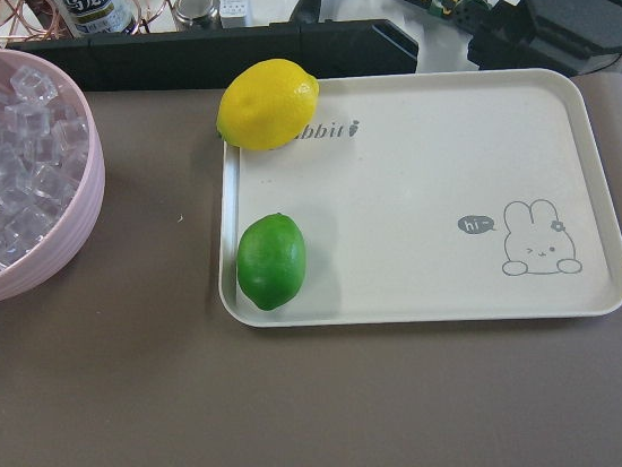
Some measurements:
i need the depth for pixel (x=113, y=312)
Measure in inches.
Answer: 16.0 inches
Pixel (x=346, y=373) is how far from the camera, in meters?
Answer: 0.383 meters
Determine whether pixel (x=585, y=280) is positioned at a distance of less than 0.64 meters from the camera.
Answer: yep
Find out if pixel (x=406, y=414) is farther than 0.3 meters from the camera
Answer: yep
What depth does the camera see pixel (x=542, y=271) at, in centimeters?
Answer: 40.9 centimeters
